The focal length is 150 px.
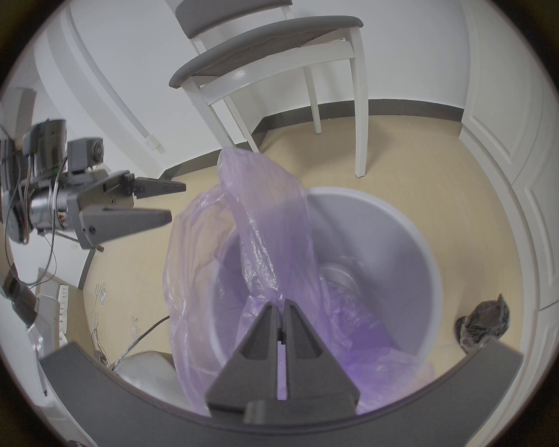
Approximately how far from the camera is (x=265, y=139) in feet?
2.651

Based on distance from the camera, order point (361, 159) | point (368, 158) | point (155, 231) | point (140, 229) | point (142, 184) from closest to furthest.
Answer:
point (140, 229) < point (142, 184) < point (361, 159) < point (368, 158) < point (155, 231)

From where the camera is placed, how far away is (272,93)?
2.169 ft

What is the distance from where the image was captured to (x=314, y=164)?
1.831 ft

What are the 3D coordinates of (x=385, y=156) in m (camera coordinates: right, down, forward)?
(0.400, -0.254, 0.467)

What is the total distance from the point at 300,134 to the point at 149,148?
1.013m

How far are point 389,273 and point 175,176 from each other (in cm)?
134.4

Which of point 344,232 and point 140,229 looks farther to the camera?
point 344,232

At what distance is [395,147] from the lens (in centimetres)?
47.4

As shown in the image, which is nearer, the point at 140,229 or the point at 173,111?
the point at 140,229

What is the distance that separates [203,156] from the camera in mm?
798

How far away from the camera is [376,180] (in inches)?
16.84

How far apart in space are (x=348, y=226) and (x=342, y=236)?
0.080 feet

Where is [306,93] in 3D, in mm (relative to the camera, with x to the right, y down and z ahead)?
(144, -684, 635)

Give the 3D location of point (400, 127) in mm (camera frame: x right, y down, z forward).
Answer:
(586, -463, 524)

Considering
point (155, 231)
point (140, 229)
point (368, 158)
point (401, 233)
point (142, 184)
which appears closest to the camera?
point (140, 229)

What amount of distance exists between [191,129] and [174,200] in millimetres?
439

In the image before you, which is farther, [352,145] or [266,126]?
[266,126]

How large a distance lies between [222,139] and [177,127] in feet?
2.106

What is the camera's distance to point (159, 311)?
441 mm

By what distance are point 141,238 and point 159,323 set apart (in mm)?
629

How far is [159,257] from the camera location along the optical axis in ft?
1.968

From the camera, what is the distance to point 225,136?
0.954 feet
